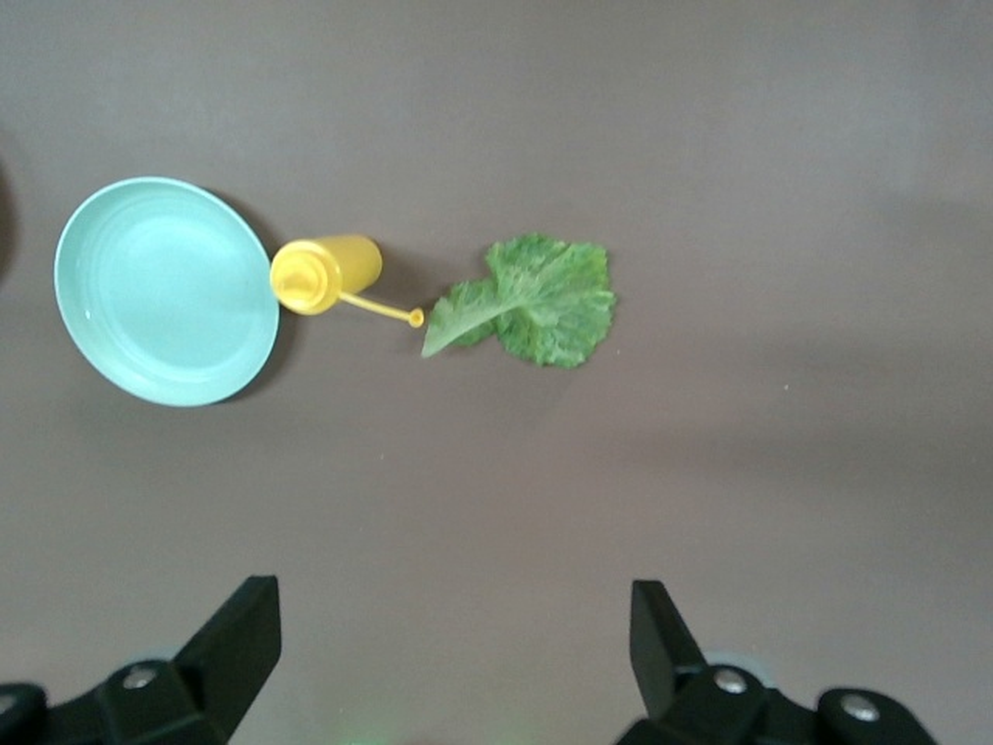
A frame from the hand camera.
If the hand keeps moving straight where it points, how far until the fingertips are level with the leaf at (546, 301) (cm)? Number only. 36.2
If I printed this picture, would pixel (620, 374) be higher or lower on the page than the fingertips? higher
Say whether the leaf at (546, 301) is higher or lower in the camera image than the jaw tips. higher
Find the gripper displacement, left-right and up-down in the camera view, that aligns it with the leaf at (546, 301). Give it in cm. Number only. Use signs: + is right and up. [5.4, 8.1]
